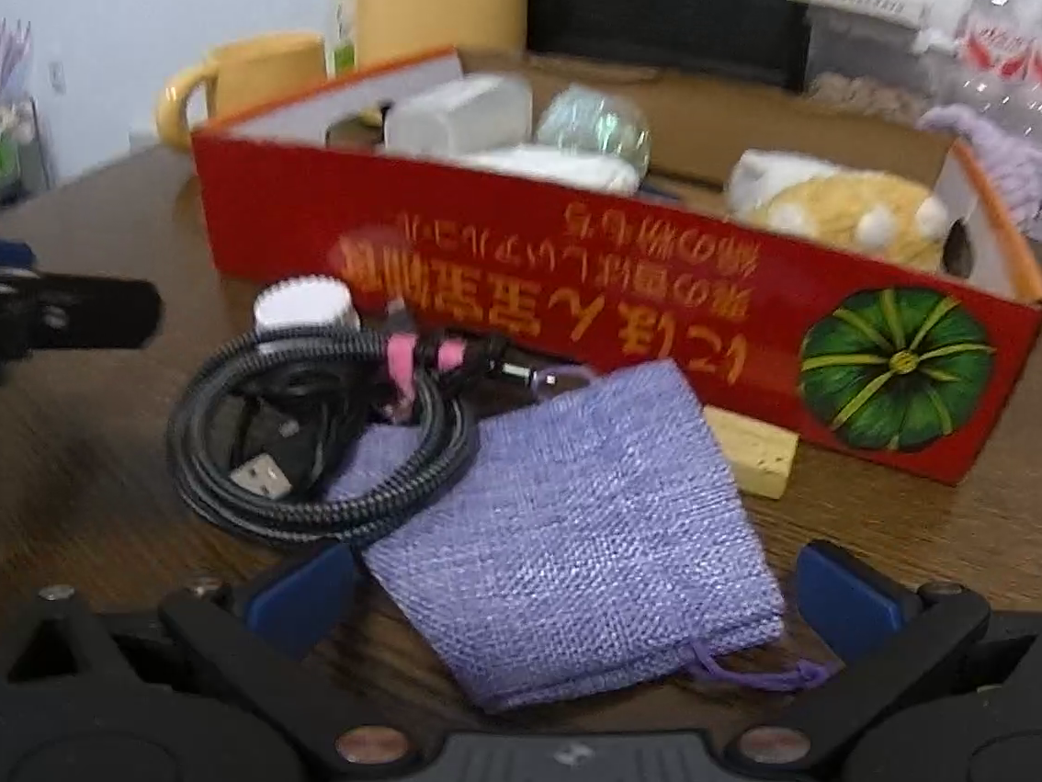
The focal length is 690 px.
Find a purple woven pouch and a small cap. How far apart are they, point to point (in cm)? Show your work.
Purple woven pouch: at (598, 547), depth ≈ 15.8 cm
Small cap: at (311, 298), depth ≈ 23.4 cm
Difference in the image plane ≈ 12.3 cm
Depth difference = 23.4 - 15.8 = 7.6 cm
Straight-line distance = √(difference in the image plane² + depth difference²) = √(12.3² + 7.6²) = 14.5 cm
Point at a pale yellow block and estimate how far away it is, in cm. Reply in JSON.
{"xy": [761, 451], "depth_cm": 19.6}
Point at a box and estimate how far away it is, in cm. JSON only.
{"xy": [889, 364], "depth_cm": 18.7}
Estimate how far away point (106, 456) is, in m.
0.189
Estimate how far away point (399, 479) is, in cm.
16.8
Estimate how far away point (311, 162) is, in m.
0.227
